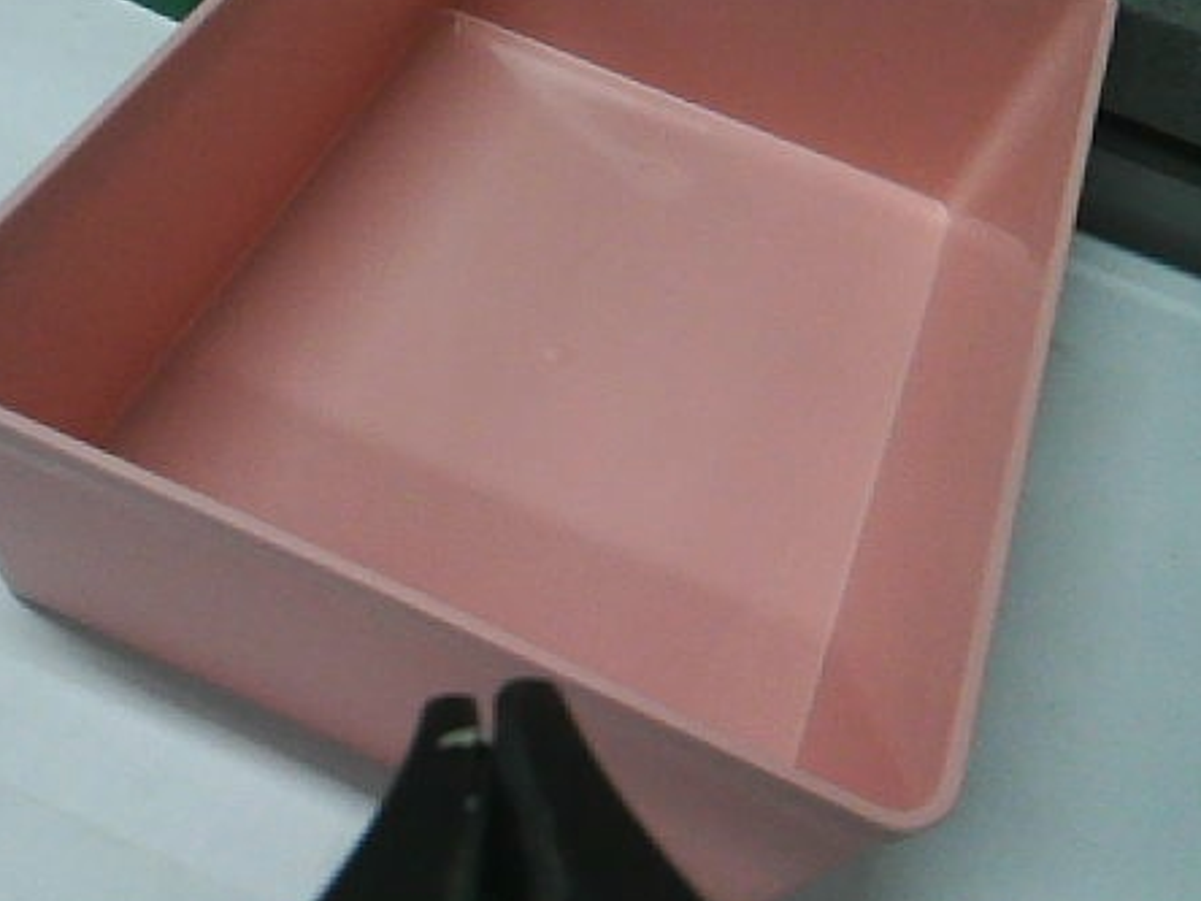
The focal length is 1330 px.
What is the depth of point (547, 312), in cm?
44.7
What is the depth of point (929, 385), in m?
0.42
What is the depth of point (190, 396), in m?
0.40
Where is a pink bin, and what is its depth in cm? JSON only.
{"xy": [542, 290], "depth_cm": 45.3}
